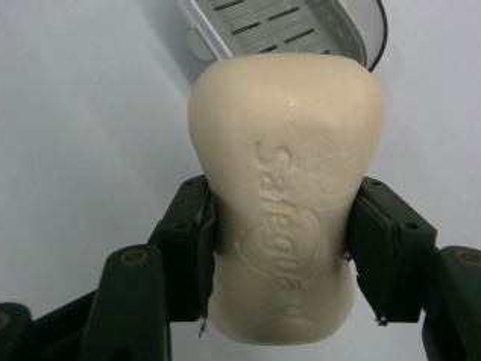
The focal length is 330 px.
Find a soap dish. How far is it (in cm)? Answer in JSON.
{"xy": [238, 26], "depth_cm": 18.5}
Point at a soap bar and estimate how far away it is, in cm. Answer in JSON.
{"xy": [286, 109], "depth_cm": 7.4}
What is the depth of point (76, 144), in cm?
19.8
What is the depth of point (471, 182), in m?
0.227
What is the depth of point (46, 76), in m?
0.201
